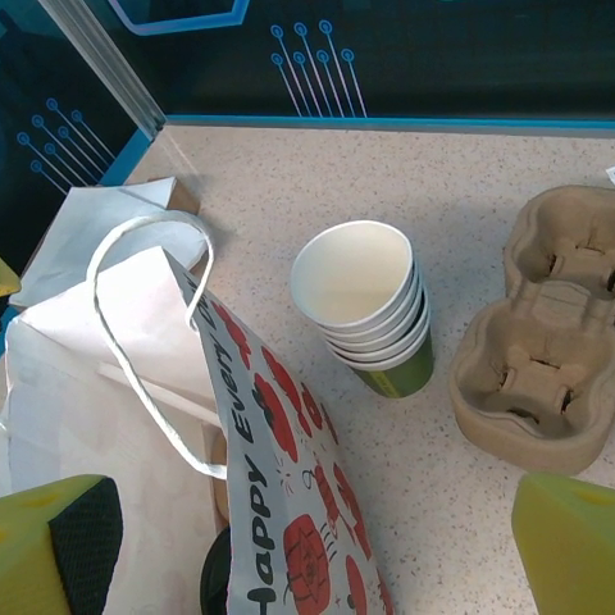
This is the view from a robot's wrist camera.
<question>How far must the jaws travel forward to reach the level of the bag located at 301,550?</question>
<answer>9.3 centimetres forward.</answer>
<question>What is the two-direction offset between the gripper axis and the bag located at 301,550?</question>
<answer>0.4 centimetres left, 13.2 centimetres down.</answer>
